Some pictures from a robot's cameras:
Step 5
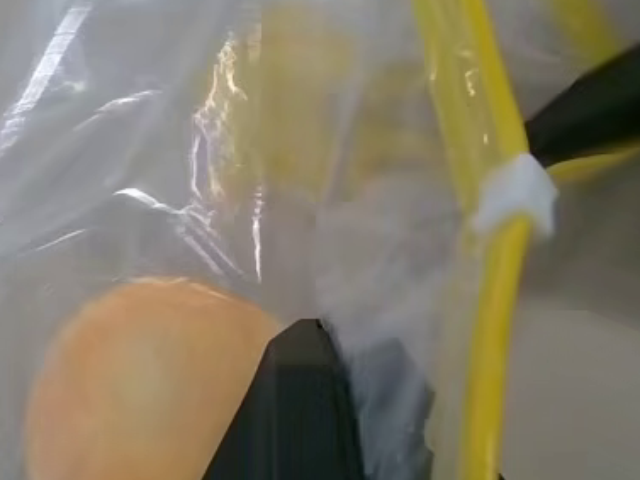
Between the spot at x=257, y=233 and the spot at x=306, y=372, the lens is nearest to the spot at x=306, y=372.
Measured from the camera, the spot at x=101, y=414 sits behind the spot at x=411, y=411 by 5.0 cm.
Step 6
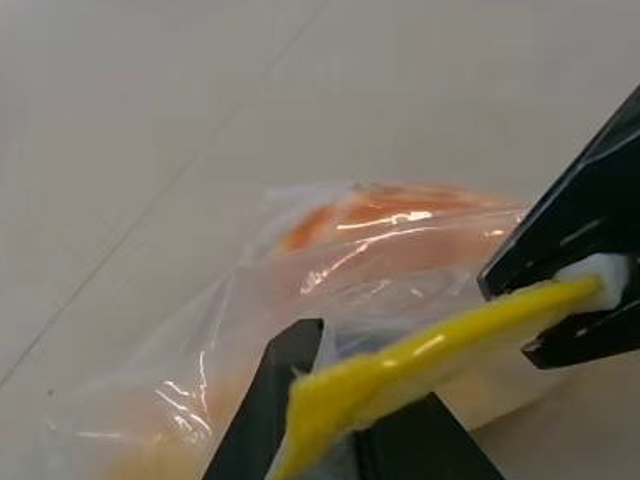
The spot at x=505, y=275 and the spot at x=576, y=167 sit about 1.7 cm from each other.
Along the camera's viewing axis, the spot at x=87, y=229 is 27.2 cm out.
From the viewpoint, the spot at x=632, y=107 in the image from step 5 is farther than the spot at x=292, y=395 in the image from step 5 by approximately 6.7 cm.
